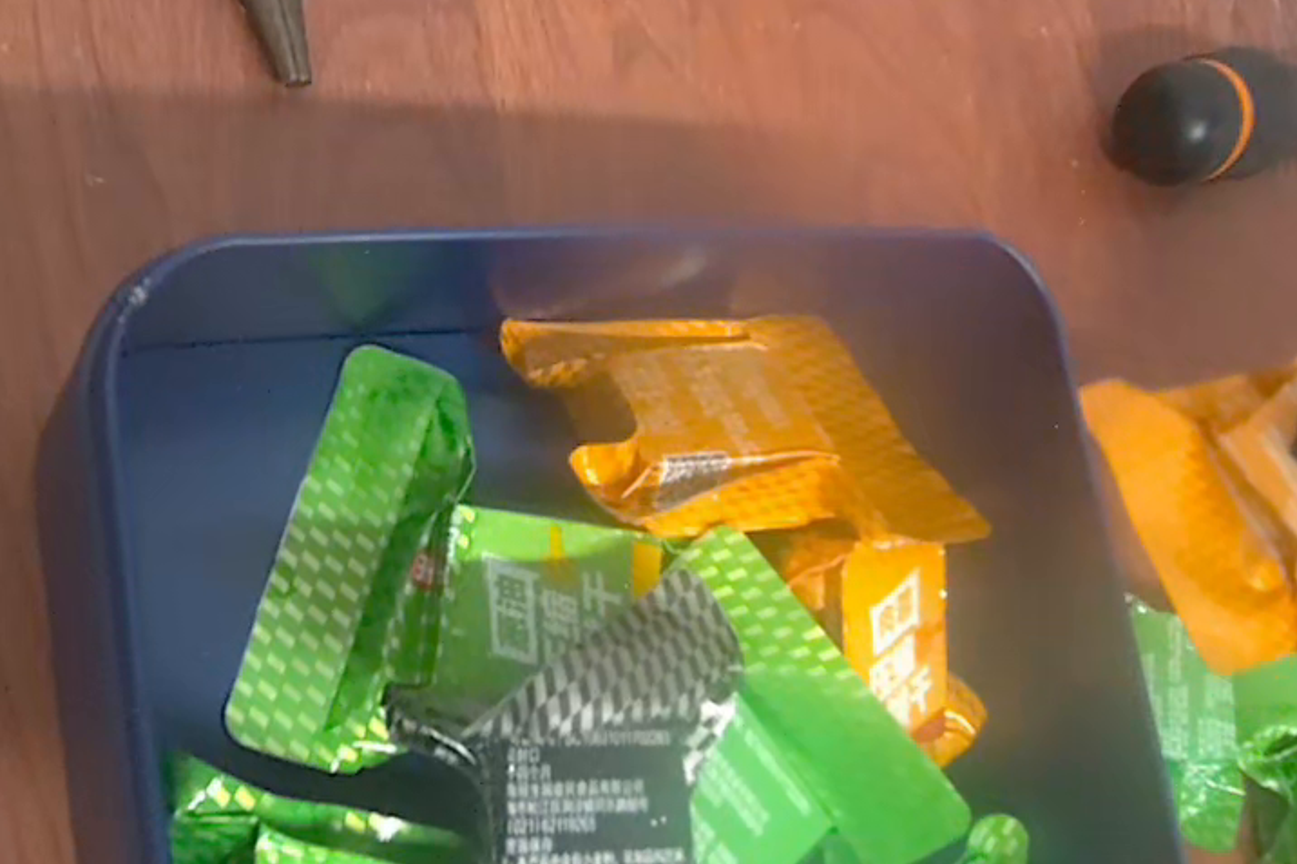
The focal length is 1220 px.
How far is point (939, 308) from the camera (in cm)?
25.9
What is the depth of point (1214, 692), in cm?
32.4
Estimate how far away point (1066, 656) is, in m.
0.250
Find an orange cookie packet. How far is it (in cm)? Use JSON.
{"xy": [736, 426], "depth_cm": 23.5}
